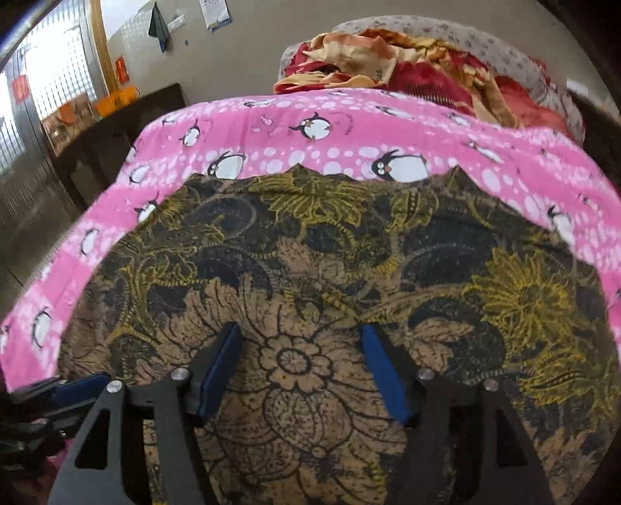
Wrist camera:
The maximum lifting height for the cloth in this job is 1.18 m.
How far away does the pink penguin sheet at (349, 117) sit from the point where this was shot? No need to be exact. Write numbers in words.

Twenty-two centimetres

Is the brown flowered cloth at (311, 272) in excess of 6 centimetres from the lens?

Yes

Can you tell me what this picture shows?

Black gripper jaws with blue pads are over a dark floral cloth lying on a pink penguin-print sheet, with a heap of red and gold fabric behind it.

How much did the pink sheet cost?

Can't tell from the photo.

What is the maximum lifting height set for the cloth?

The maximum lifting height is 1.18 m.

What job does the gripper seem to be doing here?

It seems to be handling or spreading out a patterned cloth on a bed.

Is pixel (171, 149) nearer than 20 centimetres to the camera or not?

No

